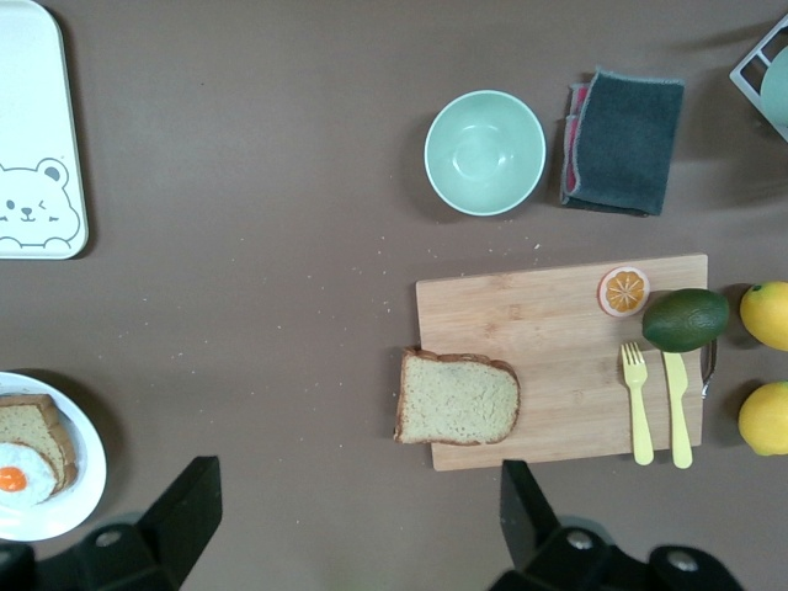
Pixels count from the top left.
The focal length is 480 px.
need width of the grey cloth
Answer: 12.0 cm
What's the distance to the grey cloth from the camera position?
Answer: 50.3 cm
